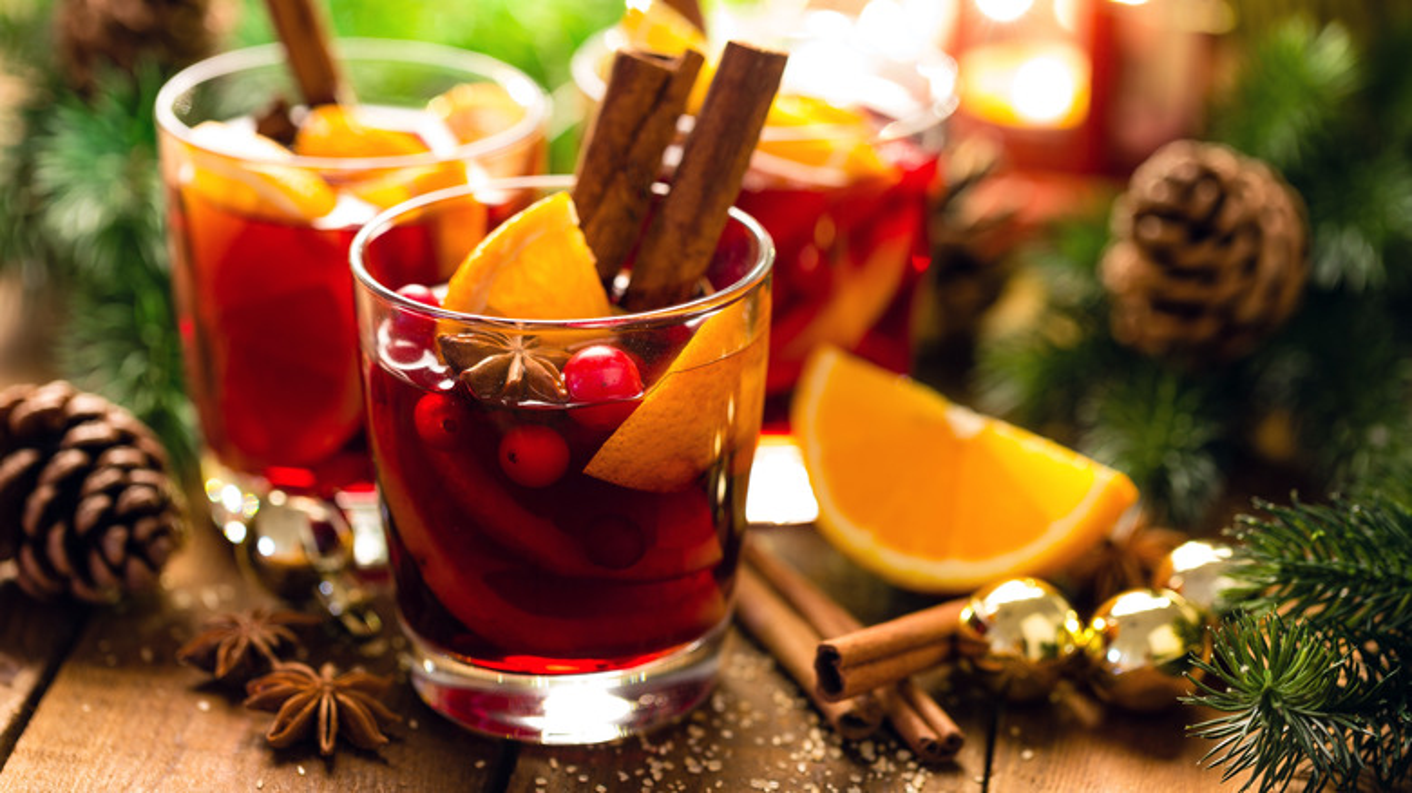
is the spice on table located at (891, 692) more distant from the lens than the pine cone located at (1204, 254)
Return JSON.

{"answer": false}

From the camera, how far is the surface at (723, 321)? Give it in cm. Return JSON.

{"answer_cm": 42.2}

How much farther away does the surface at (1273, 232) sit than the cinnamon stick located at (705, 178)? Give it in cm. Return JSON.

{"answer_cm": 8.9}

I need to know: is the mulled wine glass located at (297, 267) over 23 centimetres from the camera? Return JSON.

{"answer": true}

Give me the range from the camera to the star anise located at (323, 705). Give it in cm. Return JSON.

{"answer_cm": 44.3}

Has the surface at (105, 66) got more than 80 centimetres of space between it and the camera? Return JSON.

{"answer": false}

How far are the pine cone located at (1204, 254) and the mulled wine glass located at (297, 267) from each other? Give it in cm. Return JSON.

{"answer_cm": 19.9}

